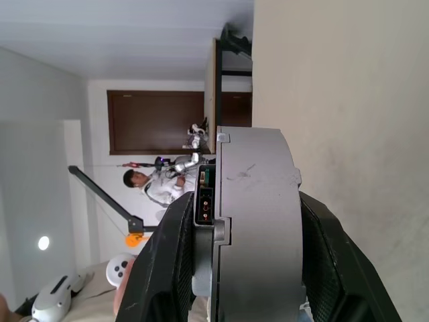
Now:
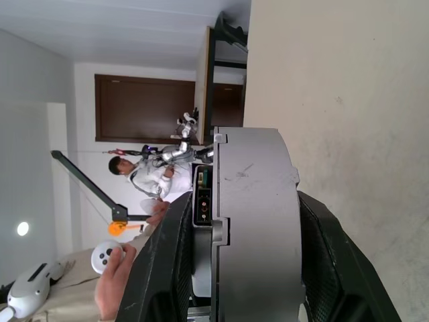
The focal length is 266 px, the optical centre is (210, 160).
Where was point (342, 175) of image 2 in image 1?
[345, 181]
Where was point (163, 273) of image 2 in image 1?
on the gripper
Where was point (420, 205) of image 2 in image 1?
[417, 209]
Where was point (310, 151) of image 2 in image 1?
[315, 159]
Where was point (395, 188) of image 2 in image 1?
[394, 193]
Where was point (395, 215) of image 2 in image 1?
[395, 219]
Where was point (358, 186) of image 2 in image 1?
[361, 192]
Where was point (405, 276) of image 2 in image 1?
[409, 278]
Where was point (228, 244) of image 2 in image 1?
moved
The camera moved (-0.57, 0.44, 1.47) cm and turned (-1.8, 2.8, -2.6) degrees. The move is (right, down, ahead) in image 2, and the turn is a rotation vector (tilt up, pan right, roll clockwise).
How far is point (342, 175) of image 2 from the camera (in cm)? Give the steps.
In image 1: (345, 181)
Lens distortion: small
Without the rotation = (345, 181) rotated by (1.8, -2.8, 2.6) degrees = (328, 178)
Shift in x = 328 - 342 = -14 px
Pixels from centre = 328 - 210 = 118 px
Depth = (focal length · move right - pixels from centre · move ahead) / shift = (266 · (-0.57) - 118 · 1.47) / (-14) = (-151.62 - 173.46) / (-14) = -325.08 / (-14) = 23.2 cm
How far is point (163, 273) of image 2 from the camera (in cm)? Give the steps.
In image 1: it moves with the camera, so can't triangulate
Depth by eye ≈ 6.2 cm
